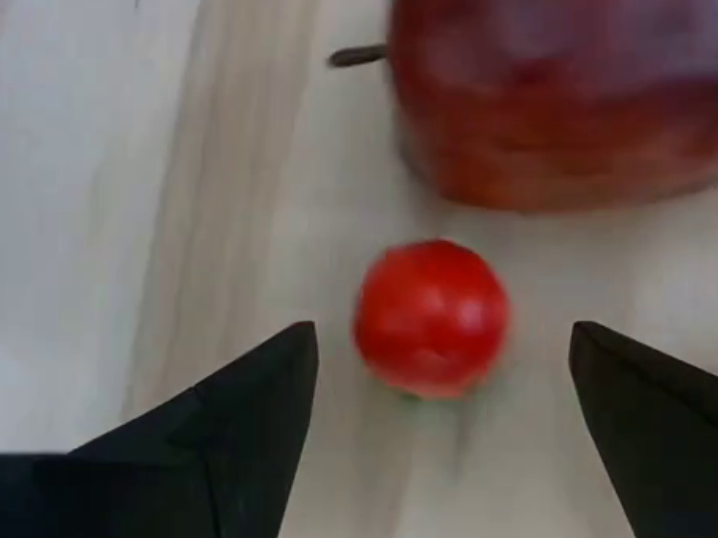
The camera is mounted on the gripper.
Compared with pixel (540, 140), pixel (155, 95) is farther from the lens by 71mm.
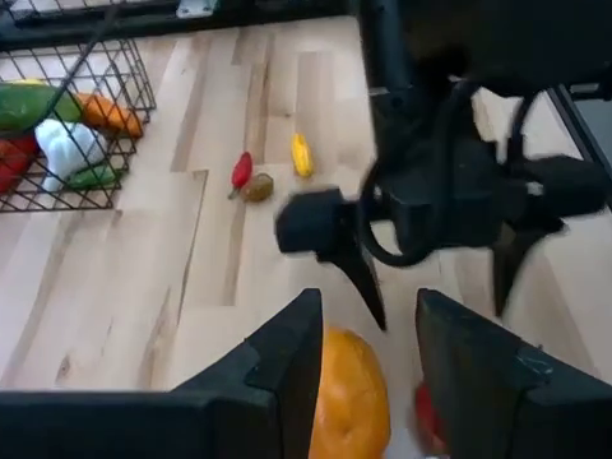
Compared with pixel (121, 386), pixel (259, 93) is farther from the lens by 187mm.
